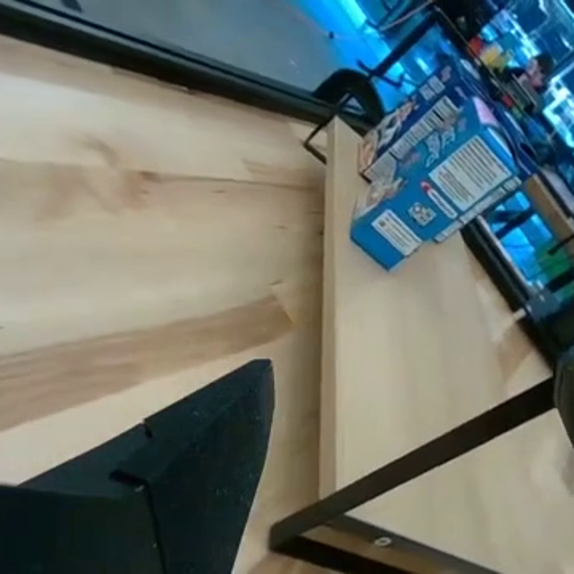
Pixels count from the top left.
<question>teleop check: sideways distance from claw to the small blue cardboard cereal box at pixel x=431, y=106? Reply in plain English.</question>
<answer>The left-right offset of the small blue cardboard cereal box at pixel x=431, y=106 with respect to the end effector is 0.043 metres right.</answer>
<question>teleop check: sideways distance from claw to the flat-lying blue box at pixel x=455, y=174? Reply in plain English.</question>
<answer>The left-right offset of the flat-lying blue box at pixel x=455, y=174 with respect to the end effector is 0.049 metres right.</answer>
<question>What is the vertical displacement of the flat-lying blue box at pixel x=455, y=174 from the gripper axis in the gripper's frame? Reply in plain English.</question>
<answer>In the tool frame, the up-or-down offset from the tool line to the flat-lying blue box at pixel x=455, y=174 is 0.011 metres up.</answer>
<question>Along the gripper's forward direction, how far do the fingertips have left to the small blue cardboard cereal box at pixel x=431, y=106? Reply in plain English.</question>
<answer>Measured along the approach axis, the fingertips are short of the small blue cardboard cereal box at pixel x=431, y=106 by 0.367 metres.</answer>
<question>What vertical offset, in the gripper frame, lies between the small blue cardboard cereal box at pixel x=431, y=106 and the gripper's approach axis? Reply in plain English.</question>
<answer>On the wrist cam picture, the small blue cardboard cereal box at pixel x=431, y=106 is away from where the fingers aim, vertically, by 0.055 metres up.</answer>
